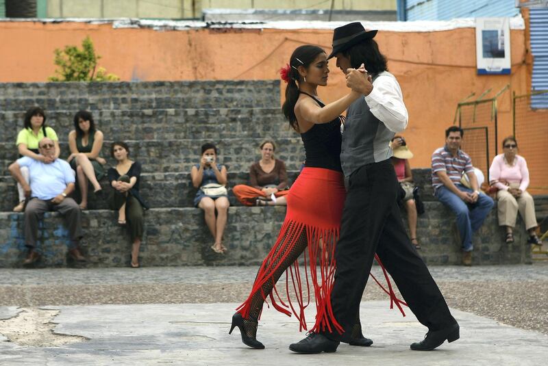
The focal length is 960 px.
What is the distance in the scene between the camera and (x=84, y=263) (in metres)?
11.3

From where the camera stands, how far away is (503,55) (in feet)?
59.4

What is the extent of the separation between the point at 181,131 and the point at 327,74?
30.6 ft

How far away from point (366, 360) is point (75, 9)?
2045cm

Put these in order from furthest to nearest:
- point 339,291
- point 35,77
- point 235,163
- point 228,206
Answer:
point 35,77, point 235,163, point 228,206, point 339,291

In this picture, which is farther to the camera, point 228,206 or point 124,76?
point 124,76

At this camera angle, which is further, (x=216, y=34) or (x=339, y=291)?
(x=216, y=34)

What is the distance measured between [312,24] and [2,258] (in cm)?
867

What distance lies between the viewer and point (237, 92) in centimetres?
1537

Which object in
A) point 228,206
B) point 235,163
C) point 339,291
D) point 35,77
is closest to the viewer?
point 339,291

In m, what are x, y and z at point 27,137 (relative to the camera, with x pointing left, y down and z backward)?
(3.16, -0.59, -12.38)

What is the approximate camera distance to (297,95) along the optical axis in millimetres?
5406

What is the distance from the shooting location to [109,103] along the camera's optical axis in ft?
49.7

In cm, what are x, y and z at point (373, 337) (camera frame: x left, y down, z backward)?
(-60, 92, -576)

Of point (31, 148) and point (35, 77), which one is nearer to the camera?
point (31, 148)

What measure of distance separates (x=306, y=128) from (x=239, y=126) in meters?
9.36

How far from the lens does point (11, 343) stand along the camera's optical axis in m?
5.32

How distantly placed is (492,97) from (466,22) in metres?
1.50

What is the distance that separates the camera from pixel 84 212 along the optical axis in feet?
37.4

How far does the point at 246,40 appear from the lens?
17.6 metres

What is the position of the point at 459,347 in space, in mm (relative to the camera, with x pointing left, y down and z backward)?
(-1016, 905, -5289)

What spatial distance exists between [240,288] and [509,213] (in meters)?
4.31

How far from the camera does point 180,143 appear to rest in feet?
45.3
